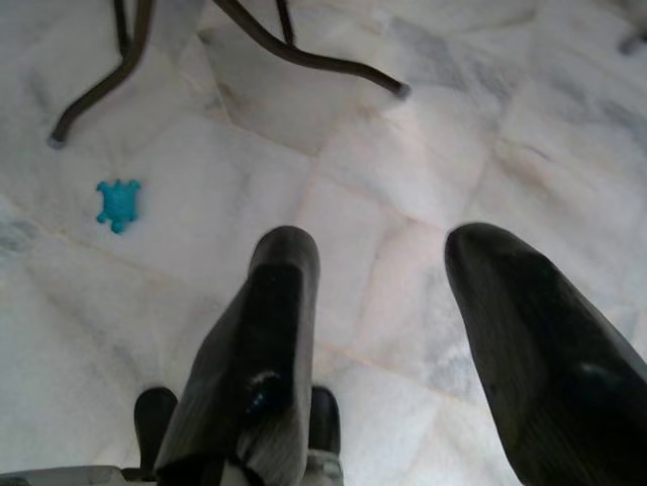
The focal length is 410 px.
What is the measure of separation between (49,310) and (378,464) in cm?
56.9

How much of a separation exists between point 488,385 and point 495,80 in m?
0.843

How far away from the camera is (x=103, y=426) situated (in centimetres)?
60.7

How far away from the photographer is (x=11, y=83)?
785 millimetres

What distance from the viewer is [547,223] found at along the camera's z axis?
70.4 cm

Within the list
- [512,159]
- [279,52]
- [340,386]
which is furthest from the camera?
[512,159]

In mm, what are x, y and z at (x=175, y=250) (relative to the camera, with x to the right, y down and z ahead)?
(-248, 19, 666)

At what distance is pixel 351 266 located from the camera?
0.669 metres

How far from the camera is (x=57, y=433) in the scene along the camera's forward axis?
0.604 meters

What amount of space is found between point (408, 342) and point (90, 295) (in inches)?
20.32

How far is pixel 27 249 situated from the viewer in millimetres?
664

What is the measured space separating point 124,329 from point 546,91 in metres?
0.880

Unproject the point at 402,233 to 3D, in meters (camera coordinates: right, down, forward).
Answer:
(0.129, -0.010, 0.683)

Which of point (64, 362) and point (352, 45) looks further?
point (352, 45)

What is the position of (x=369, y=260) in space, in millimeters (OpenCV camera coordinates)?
(72, 35, 672)

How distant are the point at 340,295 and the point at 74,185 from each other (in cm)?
49.1

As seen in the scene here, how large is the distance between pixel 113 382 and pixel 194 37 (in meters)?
0.643

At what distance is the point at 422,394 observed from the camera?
0.632 metres

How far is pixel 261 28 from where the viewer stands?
53.6cm

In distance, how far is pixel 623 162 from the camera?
0.764 metres

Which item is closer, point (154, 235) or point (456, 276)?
point (456, 276)

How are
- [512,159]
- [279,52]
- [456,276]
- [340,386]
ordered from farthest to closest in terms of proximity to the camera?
[512,159], [340,386], [279,52], [456,276]

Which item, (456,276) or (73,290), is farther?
(73,290)
